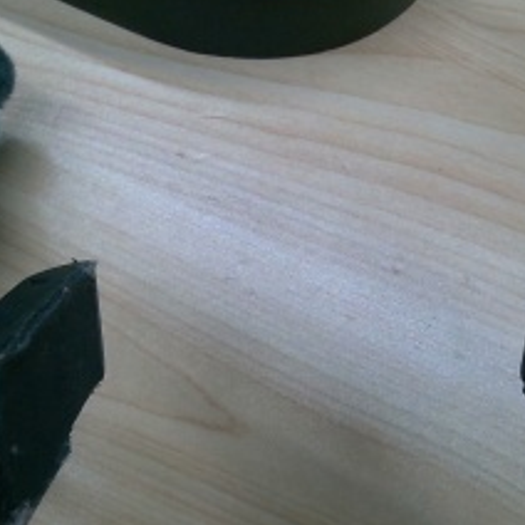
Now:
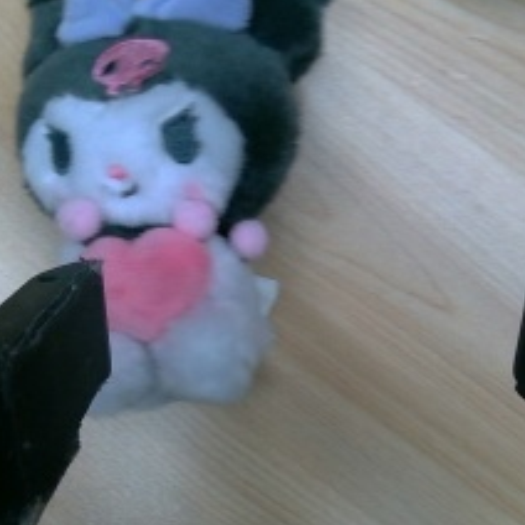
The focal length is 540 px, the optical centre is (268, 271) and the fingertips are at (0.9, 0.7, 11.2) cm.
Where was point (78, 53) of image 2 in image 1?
out of view
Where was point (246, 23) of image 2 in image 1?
out of view
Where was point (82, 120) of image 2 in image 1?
out of view
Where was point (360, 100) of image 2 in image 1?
[86, 199]
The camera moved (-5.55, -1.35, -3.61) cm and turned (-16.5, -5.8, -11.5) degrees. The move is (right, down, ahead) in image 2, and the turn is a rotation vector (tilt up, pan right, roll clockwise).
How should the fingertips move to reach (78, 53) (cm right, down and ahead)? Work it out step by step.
Same point in image 1: out of view, so can't triangulate
Depth ≈ 13.2 cm
Right of the camera = (x - centre x) · depth / focal length = (78 - 268) · 13.2 / 540 = -4.6 cm
Down from the camera = (y - centre y) · depth / focal length = (53 - 271) · 13.2 / 540 = -5.3 cm
From the fingertips = (right, down, depth) - fingertips = (-4.6, -5.3, 13.2) - (0.9, 0.7, 11.2) = (-5.5, -6.0, 2.0) cm
If I closed now, would that point be between the fingertips? no
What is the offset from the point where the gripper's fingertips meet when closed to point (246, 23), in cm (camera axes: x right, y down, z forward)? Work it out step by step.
Same point in image 1: out of view, so can't triangulate
Depth ≈ 13.5 cm
Right of the camera = (x - centre x) · depth / focal length = (246 - 268) · 13.5 / 540 = -0.6 cm
Down from the camera = (y - centre y) · depth / focal length = (23 - 271) · 13.5 / 540 = -6.2 cm
From the fingertips = (right, down, depth) - fingertips = (-0.6, -6.2, 13.5) - (0.9, 0.7, 11.2) = (-1.5, -6.9, 2.3) cm
If I closed now, would that point be between the fingertips? no
